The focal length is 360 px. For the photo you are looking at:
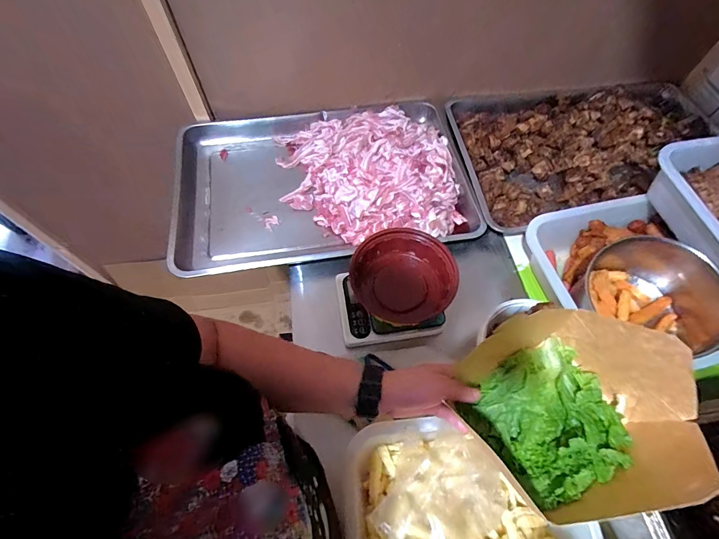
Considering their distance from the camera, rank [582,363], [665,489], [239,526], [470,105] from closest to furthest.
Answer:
[239,526]
[665,489]
[582,363]
[470,105]

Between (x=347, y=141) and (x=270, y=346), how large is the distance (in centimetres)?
52.8

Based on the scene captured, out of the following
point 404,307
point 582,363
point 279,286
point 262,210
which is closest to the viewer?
point 582,363

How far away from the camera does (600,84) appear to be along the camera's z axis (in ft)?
2.974

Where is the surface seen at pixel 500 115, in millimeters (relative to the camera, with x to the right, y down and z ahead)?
(332, -363, 854)

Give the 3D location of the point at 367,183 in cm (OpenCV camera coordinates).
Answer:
(1.6, -17.4, 73.2)

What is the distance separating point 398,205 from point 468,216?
0.154 metres

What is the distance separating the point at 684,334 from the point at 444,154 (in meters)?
0.527

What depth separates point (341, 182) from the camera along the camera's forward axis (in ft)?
2.442

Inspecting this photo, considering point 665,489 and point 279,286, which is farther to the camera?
point 279,286

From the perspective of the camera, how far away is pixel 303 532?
0.248 metres

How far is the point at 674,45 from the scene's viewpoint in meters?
0.823

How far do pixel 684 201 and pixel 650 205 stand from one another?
0.077 meters

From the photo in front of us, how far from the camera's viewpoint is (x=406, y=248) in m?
0.657

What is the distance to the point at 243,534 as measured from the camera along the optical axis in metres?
0.213

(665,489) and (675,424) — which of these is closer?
(665,489)

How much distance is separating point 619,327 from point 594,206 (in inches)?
14.10

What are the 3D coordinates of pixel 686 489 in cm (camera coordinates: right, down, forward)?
(24.8, 16.7, 27.6)

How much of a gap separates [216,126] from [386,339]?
614 millimetres

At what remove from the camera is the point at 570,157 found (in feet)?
2.621

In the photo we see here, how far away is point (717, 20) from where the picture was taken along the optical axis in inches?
30.61

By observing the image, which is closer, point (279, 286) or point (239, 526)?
point (239, 526)

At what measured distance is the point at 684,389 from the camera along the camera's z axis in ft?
1.135
